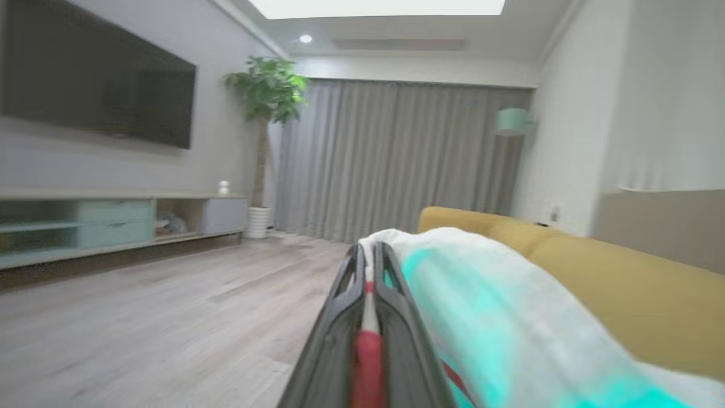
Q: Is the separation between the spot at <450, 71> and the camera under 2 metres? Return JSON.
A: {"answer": false}
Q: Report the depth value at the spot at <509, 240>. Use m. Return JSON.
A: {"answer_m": 1.65}
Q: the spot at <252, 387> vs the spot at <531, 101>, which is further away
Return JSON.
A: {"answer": "spot at <531, 101>"}
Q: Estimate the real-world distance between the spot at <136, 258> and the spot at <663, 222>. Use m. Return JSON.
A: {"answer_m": 3.04}
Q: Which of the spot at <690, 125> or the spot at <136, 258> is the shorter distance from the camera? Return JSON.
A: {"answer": "spot at <690, 125>"}
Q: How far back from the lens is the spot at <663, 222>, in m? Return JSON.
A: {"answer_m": 0.94}
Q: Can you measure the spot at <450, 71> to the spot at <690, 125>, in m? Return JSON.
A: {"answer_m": 2.54}
